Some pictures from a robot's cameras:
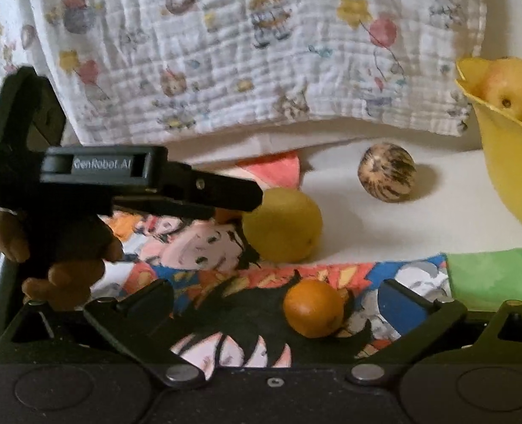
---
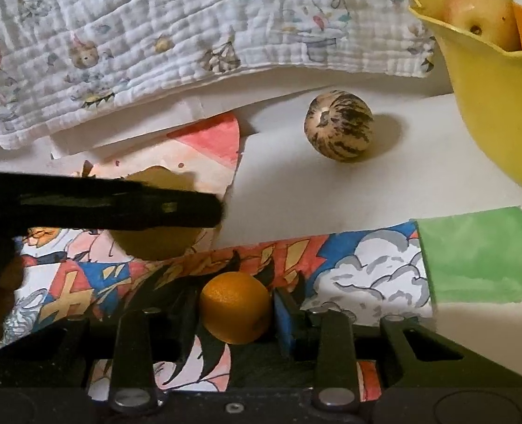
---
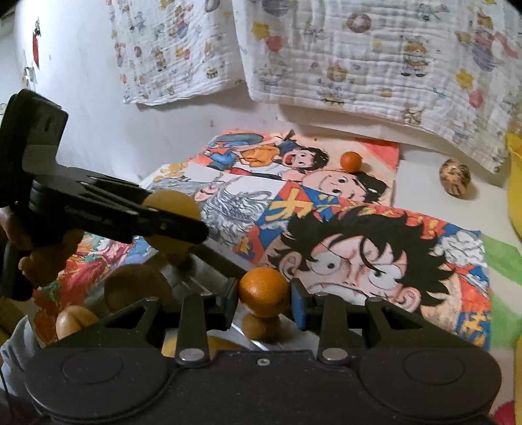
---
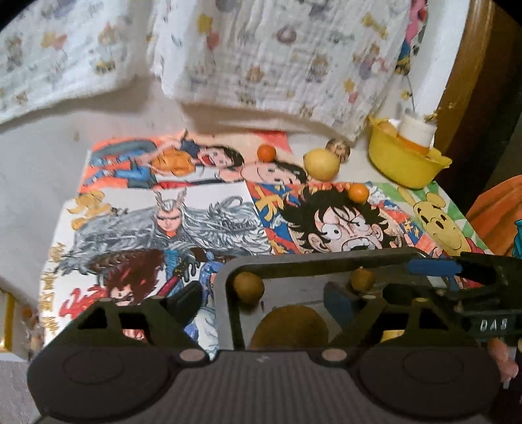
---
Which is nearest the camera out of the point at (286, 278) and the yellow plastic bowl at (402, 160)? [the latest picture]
point at (286, 278)
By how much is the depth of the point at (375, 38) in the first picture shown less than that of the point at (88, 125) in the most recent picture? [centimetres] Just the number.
9.4
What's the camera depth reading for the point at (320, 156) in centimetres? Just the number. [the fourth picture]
38.1
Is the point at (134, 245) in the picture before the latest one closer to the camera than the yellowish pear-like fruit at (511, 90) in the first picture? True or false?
false
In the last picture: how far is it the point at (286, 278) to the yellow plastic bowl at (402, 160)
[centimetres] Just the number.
36.0
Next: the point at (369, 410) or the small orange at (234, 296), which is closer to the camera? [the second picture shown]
point at (369, 410)
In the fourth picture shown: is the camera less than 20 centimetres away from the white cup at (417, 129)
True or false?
false
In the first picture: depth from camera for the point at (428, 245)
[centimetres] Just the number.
20.3
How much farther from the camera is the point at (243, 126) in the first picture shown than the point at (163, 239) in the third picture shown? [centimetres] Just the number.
13.4
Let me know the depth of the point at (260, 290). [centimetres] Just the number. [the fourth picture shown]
21.4
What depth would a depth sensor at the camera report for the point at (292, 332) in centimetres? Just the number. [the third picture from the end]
9.9
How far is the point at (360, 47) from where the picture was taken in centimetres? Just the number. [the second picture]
22.9
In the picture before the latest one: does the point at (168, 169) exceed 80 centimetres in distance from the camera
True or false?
false
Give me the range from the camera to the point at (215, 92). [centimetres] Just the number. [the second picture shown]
29.1
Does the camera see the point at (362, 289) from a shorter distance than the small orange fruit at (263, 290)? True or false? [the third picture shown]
false
